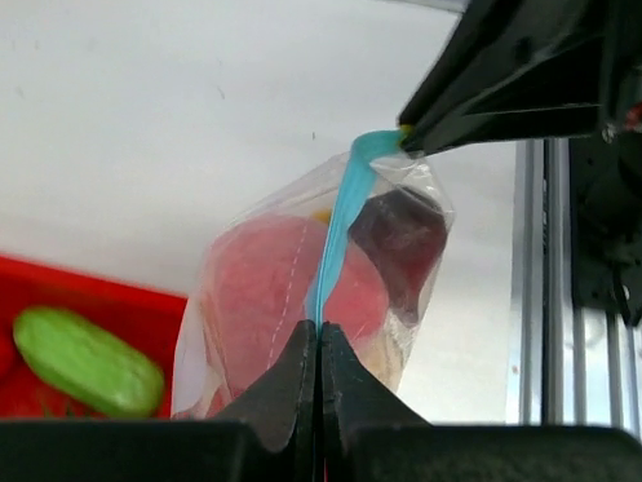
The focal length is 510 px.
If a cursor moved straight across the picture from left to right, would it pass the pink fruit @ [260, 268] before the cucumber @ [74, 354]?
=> No.
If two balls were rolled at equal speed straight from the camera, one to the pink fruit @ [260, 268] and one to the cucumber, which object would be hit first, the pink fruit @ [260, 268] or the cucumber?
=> The pink fruit.
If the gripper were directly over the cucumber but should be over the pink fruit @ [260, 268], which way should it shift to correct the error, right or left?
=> Right.
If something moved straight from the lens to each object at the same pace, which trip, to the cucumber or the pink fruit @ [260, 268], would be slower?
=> The cucumber.
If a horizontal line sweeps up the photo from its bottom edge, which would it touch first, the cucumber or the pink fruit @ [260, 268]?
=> The cucumber.
